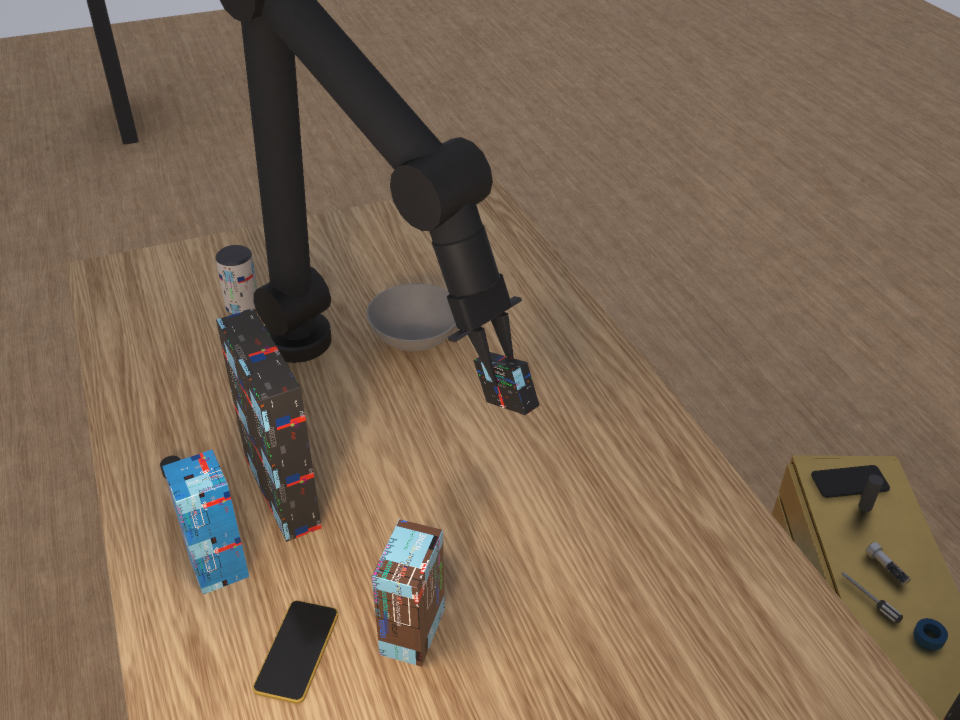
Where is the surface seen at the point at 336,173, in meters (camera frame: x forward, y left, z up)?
(4.119, 0.610, 0.793)

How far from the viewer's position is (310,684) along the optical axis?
1248mm

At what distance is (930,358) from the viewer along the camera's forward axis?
10.579ft

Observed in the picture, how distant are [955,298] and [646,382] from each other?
2.286 meters

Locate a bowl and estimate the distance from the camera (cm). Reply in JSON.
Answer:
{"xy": [411, 316], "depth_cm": 182.8}

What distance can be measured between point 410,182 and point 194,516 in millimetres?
515

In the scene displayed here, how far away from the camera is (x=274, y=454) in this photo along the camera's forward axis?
4.303 ft

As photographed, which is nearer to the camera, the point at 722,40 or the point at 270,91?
the point at 270,91

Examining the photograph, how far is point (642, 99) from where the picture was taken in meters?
4.690

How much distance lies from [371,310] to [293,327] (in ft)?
0.516

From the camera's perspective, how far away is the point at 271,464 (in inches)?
52.00

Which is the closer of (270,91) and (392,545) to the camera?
(392,545)

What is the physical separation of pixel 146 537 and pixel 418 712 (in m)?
0.499

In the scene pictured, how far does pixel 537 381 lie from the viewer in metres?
1.705

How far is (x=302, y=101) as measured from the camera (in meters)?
4.638

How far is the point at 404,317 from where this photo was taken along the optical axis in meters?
1.825

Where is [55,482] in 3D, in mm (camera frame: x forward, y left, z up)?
(2768, 1212, -350)

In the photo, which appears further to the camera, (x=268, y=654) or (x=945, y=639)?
(x=945, y=639)

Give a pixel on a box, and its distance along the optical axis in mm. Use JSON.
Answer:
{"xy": [509, 384], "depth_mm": 1374}
